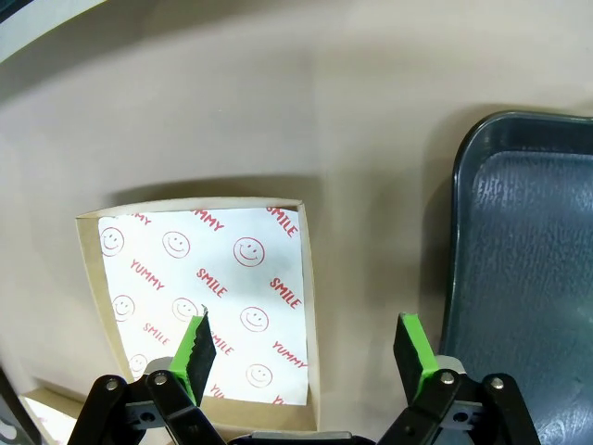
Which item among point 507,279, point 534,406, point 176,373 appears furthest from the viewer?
point 534,406

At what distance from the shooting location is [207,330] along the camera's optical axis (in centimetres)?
13.1

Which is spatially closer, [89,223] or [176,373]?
[176,373]

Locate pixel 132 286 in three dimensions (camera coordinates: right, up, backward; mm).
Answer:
(-109, -37, -201)

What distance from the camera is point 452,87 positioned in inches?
5.68

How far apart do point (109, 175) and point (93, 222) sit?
0.102 ft

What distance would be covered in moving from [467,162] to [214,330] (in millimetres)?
174

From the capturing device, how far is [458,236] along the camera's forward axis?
0.446 ft

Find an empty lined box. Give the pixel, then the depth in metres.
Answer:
(199,279), 0.194 metres

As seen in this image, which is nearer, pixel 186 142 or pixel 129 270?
pixel 186 142

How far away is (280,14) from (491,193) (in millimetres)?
141

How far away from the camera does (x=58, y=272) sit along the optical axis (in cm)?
21.4

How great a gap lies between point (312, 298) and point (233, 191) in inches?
2.88

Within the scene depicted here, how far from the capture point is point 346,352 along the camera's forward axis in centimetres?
19.5

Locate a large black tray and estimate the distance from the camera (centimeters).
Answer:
(528,279), 16.2 centimeters

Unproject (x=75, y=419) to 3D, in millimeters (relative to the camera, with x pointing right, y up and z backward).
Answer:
(-216, -184, -239)

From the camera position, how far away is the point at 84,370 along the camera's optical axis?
0.24 meters

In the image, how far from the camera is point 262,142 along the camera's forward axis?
166 millimetres

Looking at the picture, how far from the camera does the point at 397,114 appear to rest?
15.3 centimetres
